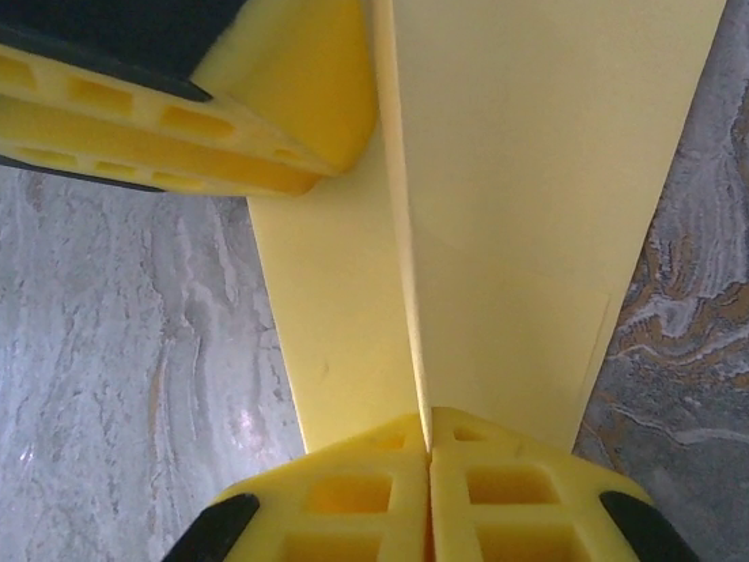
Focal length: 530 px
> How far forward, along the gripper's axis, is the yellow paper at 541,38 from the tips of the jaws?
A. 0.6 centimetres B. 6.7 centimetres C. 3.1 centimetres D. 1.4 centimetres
B. 6.7 centimetres
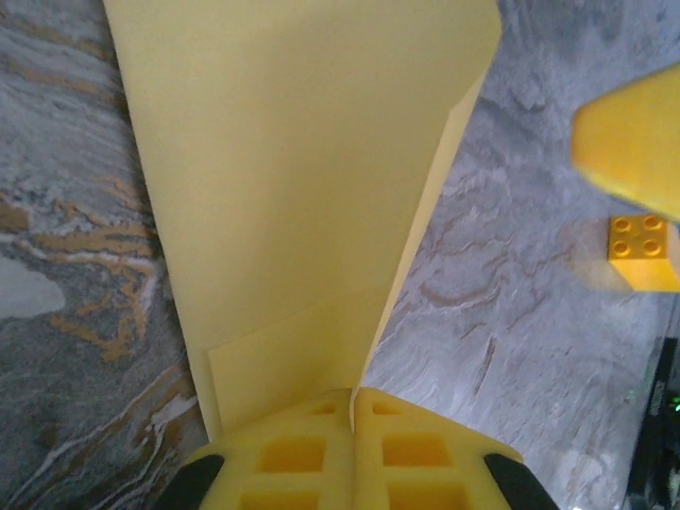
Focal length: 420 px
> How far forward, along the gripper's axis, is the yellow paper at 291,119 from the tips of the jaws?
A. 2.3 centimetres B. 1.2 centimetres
A. 2.3 centimetres
